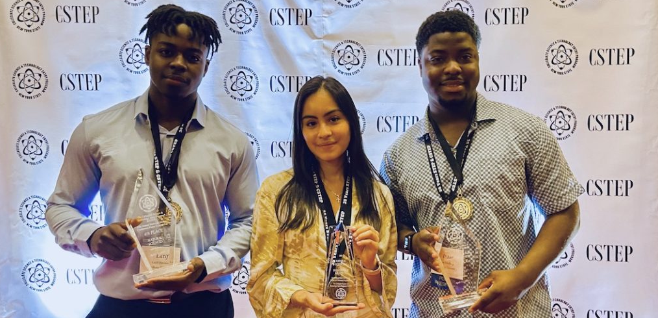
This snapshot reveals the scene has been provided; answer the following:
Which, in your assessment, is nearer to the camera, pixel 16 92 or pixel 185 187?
pixel 185 187

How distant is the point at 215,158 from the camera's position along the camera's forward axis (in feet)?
6.68

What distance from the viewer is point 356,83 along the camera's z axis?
119 inches

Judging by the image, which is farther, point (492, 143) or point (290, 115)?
point (290, 115)

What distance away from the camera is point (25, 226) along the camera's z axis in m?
3.04

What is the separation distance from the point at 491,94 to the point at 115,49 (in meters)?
2.29

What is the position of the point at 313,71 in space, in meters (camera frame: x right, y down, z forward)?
(-0.09, -0.53, 3.03)

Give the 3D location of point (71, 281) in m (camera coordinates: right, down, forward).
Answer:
(-1.59, 0.75, 3.06)

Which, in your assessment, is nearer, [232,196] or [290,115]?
[232,196]

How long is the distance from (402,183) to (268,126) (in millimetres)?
1300

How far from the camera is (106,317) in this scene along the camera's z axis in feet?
6.42

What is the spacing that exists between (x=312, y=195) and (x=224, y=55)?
1.55 m

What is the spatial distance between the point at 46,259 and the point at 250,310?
129cm

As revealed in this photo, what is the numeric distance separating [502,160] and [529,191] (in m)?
0.18

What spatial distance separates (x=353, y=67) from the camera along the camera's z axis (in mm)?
3015

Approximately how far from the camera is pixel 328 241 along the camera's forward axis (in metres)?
1.65

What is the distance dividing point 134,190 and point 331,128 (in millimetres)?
771

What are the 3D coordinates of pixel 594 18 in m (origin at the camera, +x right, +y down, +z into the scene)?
(1.55, -0.82, 2.91)

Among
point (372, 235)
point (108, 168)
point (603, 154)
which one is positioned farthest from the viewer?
point (603, 154)

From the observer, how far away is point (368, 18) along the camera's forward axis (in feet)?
9.84

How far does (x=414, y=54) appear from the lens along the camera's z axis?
3.01 meters

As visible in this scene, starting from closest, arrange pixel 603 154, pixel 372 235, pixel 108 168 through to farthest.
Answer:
1. pixel 372 235
2. pixel 108 168
3. pixel 603 154

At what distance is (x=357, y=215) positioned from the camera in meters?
1.77
